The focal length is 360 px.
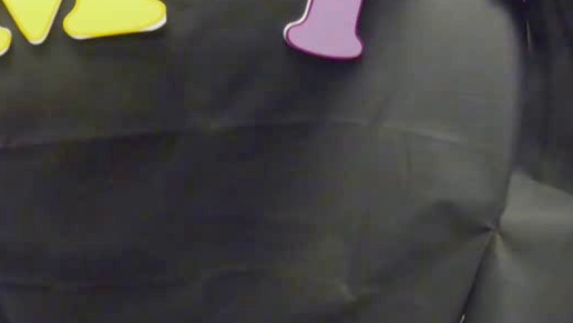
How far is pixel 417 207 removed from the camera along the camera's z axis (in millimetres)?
613

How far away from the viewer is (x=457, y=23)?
0.527 metres

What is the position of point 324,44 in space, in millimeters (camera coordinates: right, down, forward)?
(65, -213, 538)

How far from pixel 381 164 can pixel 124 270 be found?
528 millimetres

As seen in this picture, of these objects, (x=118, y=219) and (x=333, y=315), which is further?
(x=333, y=315)

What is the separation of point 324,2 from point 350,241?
0.486 m

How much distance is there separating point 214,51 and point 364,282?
1.834 ft

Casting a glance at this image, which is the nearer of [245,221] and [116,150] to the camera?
[116,150]

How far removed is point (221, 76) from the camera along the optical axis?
518 millimetres

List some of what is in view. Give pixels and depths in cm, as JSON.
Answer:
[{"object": "booth wall", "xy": [220, 194], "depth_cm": 59.6}]

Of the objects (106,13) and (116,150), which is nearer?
(106,13)

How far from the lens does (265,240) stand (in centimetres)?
65.1

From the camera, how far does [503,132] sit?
55.8 centimetres

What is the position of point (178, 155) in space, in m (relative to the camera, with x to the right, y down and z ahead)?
(-0.168, -0.013, 0.549)

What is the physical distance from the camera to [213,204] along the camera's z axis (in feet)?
1.966

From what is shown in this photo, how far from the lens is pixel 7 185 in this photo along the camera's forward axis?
18.61 inches

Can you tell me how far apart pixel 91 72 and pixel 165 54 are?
0.114 meters

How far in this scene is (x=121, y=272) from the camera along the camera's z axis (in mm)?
599
